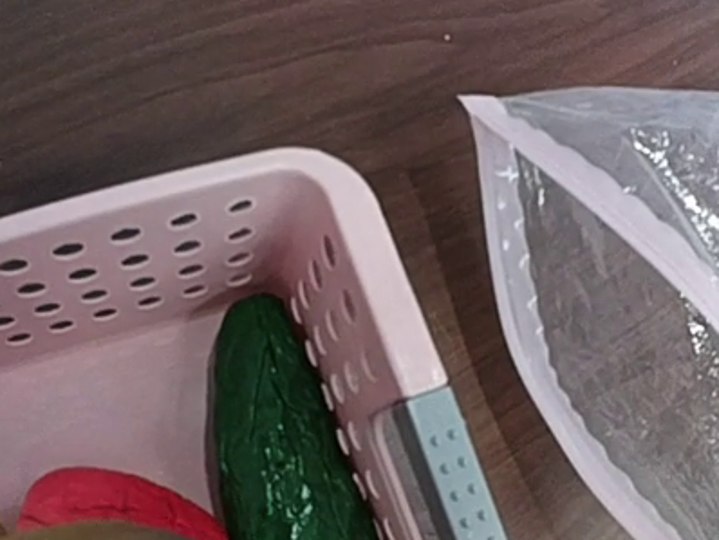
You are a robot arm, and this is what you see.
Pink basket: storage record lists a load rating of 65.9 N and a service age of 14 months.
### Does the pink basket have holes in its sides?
Yes, rows of holes.

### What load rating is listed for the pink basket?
The pink basket's listed load rating is 65.9 N.

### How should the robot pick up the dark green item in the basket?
Grip it gently around its middle.

### the depth at point x=109, y=65?
roughly 9.3 inches

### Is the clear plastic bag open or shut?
Open

### How far is point x=347, y=335 from where the picture was taken?
roughly 6.0 inches

